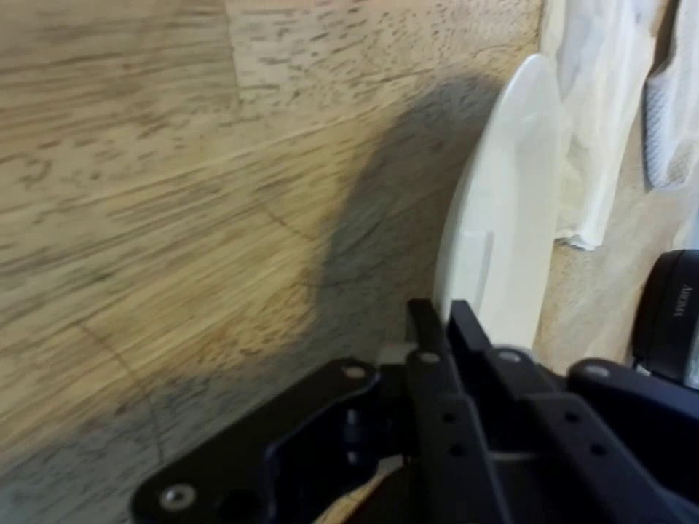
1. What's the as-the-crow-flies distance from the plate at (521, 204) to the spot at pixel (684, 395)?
It's about 13.8 centimeters.
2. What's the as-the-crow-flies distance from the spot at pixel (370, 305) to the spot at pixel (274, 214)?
It's about 6.2 centimeters.
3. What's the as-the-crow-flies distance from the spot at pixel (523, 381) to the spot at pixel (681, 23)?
It's about 40.2 centimeters.
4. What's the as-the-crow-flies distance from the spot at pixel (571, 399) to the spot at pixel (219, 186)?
It's about 9.4 centimeters.
